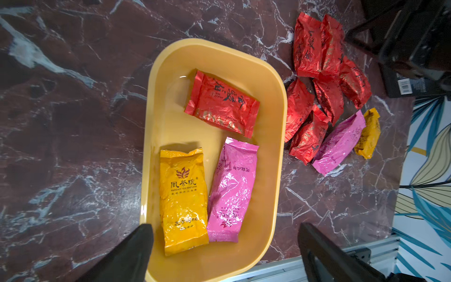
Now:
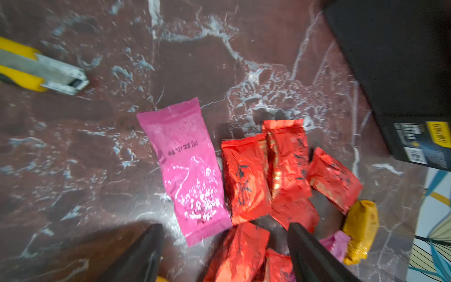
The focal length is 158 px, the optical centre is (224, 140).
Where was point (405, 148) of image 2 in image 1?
[398, 81]
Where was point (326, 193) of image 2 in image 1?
[350, 84]
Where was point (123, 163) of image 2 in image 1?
[243, 4]
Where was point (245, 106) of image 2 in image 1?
[307, 5]
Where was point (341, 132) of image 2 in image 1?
[357, 57]
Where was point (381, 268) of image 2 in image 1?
[377, 192]
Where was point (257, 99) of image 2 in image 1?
[314, 4]
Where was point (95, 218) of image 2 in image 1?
[223, 30]
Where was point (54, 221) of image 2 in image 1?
[205, 19]
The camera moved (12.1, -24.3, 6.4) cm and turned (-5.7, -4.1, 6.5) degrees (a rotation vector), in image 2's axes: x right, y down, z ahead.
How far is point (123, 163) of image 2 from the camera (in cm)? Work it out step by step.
Same point in image 1: (243, 4)
Lens distortion: small, but non-square pixels can throw off triangulation
Estimated depth ≈ 15.4 cm
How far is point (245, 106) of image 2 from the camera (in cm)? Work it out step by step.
Same point in image 1: (307, 5)
Lens distortion: small, but non-square pixels can throw off triangulation
Estimated depth ≈ 19.4 cm
